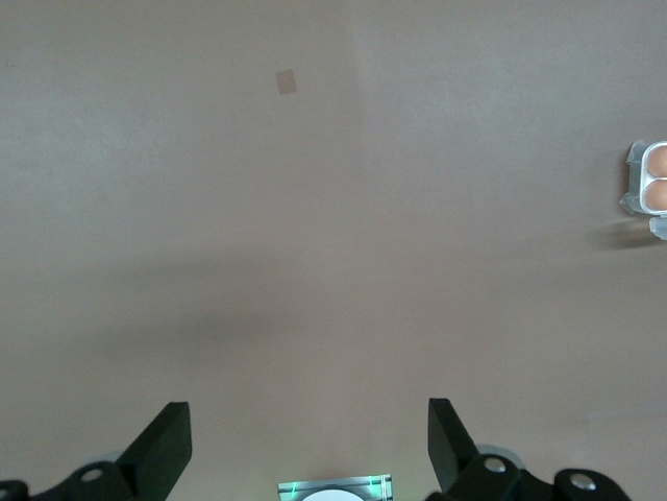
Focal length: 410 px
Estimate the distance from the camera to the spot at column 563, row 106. Approximately 0.561 m.
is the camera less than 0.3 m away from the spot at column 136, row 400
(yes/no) no
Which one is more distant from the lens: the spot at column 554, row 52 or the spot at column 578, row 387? The spot at column 578, row 387, I'd say.
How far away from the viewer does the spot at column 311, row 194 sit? Its depth is about 0.582 m.
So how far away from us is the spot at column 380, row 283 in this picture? The camera is 0.611 m from the spot at column 380, row 283.
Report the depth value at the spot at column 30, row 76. 0.545 m from the camera.
